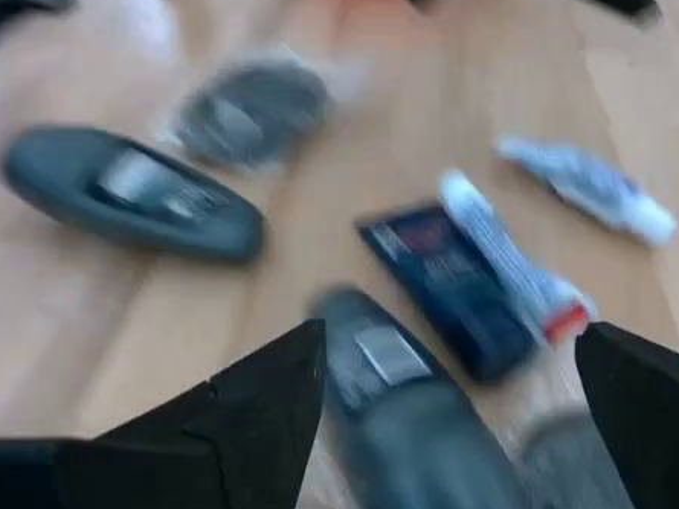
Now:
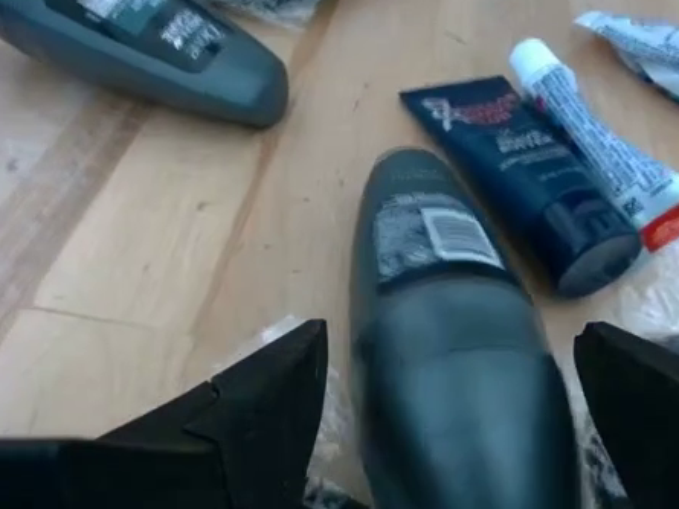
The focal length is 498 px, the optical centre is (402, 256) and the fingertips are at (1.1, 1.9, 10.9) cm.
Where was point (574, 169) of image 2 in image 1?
[484, 287]
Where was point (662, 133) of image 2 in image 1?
[569, 237]
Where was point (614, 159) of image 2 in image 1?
[517, 274]
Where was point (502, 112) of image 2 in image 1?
[434, 236]
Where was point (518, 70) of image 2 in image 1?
[446, 201]
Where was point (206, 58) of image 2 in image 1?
[203, 220]
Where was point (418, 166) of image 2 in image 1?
[358, 304]
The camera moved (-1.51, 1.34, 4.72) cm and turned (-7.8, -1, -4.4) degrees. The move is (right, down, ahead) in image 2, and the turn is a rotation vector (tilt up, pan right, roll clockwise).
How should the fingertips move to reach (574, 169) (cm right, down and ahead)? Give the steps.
In image 1: (484, 287)
Lens distortion: small
Corrected for the turn = (484, 287) rotated by (7.8, 1, 4.4) degrees = (493, 226)
Shift in x = 493 - 574 = -81 px
Pixels from centre = 493 - 402 = 91 px
Depth = (focal length * move right - pixels from centre * move ahead) / shift = (498 * (-1.51) - 91 * 4.72) / (-81) = (-751.98 - 429.52) / (-81) = -1181.5 / (-81) = 14.6 cm
Right of the camera = (x - centre x) * depth / focal length = (574 - 402) * 14.6 / 498 = 5.0 cm
Down from the camera = (y - centre y) * depth / focal length = (169 - 256) * 14.6 / 498 = -2.6 cm
Offset = (right, down, depth) - fingertips = (5.0, -2.6, 14.6) - (1.1, 1.9, 10.9) = (3.9, -4.5, 3.7) cm
Is that point where the fingertips would close? no
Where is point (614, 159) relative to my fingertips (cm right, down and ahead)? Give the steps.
In image 1: (517, 274)
Lens distortion: small
Corrected for the turn = (517, 274) rotated by (7.8, 1, 4.4) degrees = (527, 215)
Shift in x = 527 - 614 = -87 px
Pixels from centre = 527 - 402 = 125 px
Depth = (focal length * move right - pixels from centre * move ahead) / shift = (498 * (-1.51) - 125 * 4.72) / (-87) = (-751.98 - 590) / (-87) = -1341.98 / (-87) = 15.4 cm
Right of the camera = (x - centre x) * depth / focal length = (614 - 402) * 15.4 / 498 = 6.6 cm
Down from the camera = (y - centre y) * depth / focal length = (159 - 256) * 15.4 / 498 = -3.0 cm
Offset = (right, down, depth) - fingertips = (6.6, -3.0, 15.4) - (1.1, 1.9, 10.9) = (5.5, -4.9, 4.5) cm
Is that point where the fingertips would close? no
